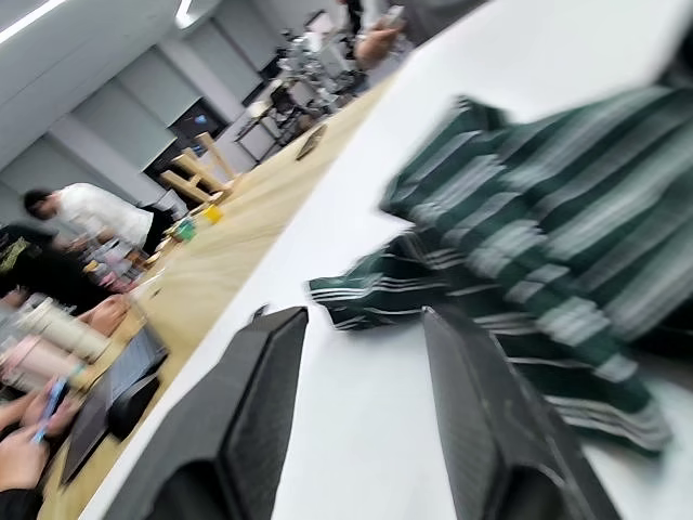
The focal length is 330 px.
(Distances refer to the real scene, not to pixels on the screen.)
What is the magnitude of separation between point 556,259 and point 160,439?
138mm

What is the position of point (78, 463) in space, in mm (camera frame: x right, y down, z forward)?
(-391, 256, 461)

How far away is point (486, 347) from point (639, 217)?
10.0 centimetres

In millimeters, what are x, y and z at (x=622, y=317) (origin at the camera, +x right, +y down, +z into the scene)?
(98, 13, 120)

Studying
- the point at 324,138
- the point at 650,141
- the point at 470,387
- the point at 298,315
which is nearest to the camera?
the point at 470,387

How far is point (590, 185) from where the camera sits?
0.134 meters

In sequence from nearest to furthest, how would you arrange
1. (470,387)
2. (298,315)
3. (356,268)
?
(470,387), (298,315), (356,268)

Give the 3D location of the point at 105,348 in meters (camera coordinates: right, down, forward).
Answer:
(-0.627, 0.165, 0.827)

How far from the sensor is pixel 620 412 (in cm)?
10.9

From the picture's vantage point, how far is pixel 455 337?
2.94 inches

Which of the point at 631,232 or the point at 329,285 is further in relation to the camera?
the point at 329,285

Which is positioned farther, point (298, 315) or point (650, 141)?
point (650, 141)

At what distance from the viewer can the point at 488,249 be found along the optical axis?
0.410ft

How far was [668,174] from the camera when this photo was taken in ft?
0.395

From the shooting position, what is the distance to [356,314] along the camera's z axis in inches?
8.60

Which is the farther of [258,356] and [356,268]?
[356,268]

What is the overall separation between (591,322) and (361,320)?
134 millimetres

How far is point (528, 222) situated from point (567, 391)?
65 millimetres

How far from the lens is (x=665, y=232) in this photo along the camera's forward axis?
0.116m

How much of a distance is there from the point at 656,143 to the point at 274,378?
163 millimetres

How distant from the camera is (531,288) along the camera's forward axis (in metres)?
0.117

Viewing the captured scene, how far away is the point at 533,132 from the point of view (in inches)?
5.93
